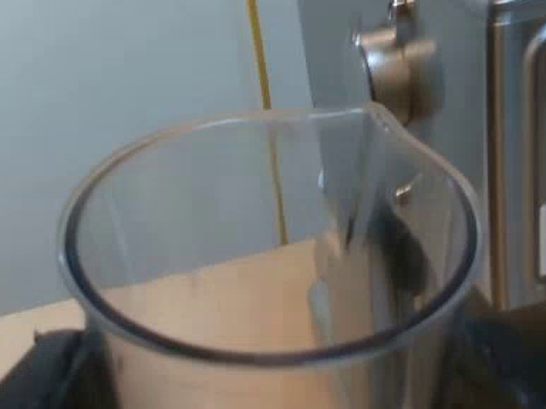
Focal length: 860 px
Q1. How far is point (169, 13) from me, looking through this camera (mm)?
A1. About 1089 millimeters

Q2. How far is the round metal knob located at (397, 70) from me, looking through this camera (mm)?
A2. About 305 millimeters

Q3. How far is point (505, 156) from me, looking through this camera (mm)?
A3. About 247 millimeters

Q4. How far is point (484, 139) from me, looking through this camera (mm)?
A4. About 252 millimeters

